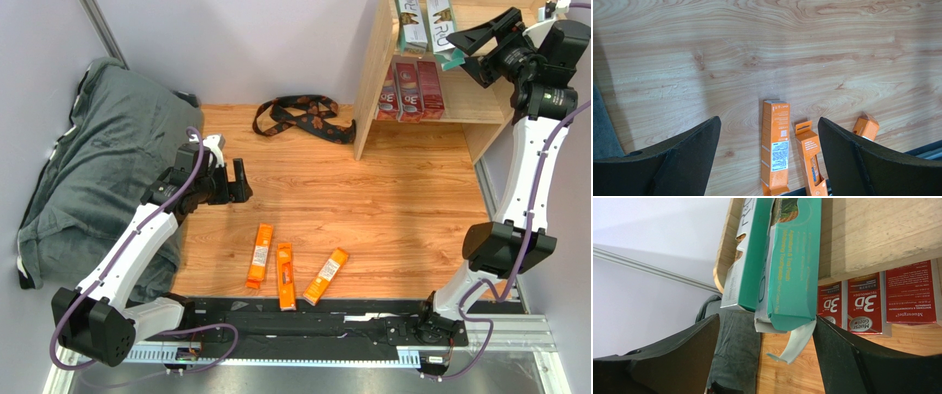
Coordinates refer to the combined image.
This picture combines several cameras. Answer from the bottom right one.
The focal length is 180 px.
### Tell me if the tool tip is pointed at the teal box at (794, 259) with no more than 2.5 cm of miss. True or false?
false

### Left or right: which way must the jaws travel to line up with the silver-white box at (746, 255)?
Left, that's it.

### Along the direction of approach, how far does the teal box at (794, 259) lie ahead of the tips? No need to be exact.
Estimated 3 cm.

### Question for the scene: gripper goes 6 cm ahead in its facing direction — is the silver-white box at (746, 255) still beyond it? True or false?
true

